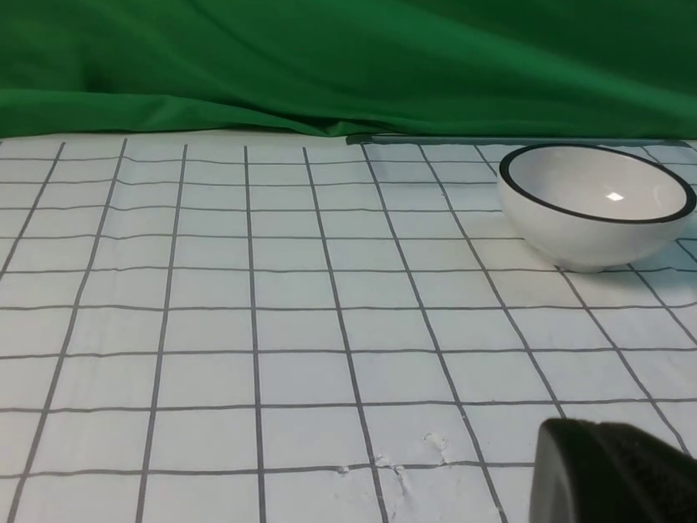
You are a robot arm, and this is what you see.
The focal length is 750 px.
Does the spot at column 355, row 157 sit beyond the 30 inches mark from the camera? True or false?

false

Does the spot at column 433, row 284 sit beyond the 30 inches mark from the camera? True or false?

false

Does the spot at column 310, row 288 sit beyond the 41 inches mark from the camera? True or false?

false

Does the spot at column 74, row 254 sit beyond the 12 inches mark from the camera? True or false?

true

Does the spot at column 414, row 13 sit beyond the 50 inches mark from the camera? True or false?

false

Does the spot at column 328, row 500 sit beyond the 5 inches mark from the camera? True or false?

true

